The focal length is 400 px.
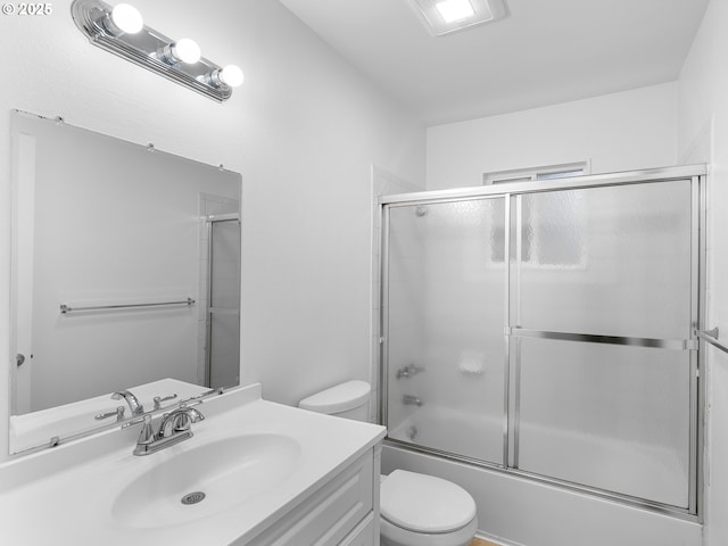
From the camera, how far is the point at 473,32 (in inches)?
75.3

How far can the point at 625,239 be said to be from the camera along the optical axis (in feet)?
6.05

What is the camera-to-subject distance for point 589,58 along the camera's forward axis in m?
2.13

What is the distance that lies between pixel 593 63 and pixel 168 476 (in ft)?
8.80

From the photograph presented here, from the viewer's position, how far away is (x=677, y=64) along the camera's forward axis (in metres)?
2.17

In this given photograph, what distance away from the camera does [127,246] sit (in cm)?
117

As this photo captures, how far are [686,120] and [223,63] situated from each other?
90.9 inches

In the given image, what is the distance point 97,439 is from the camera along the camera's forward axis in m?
1.06

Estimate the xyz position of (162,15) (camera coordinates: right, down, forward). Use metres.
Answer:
(-0.62, -0.79, 1.23)

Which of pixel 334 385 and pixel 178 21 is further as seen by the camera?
pixel 334 385

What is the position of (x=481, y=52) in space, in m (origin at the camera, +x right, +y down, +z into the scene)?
(0.62, -1.15, 2.09)

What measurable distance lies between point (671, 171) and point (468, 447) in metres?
1.67

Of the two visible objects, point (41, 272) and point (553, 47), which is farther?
point (553, 47)

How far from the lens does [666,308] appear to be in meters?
1.77

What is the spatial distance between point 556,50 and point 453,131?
3.52 ft

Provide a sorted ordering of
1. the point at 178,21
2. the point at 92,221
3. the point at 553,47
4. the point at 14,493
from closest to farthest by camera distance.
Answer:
the point at 14,493, the point at 92,221, the point at 178,21, the point at 553,47

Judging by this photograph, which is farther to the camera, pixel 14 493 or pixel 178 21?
pixel 178 21

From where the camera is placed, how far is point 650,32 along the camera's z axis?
189 centimetres

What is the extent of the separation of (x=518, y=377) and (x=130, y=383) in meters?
1.75

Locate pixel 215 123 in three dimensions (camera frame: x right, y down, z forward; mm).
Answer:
(-526, -530, 1418)

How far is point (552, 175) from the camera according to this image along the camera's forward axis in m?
2.84

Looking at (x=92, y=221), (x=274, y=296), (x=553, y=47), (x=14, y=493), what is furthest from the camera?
(x=553, y=47)

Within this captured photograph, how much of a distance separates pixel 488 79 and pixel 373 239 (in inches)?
45.9
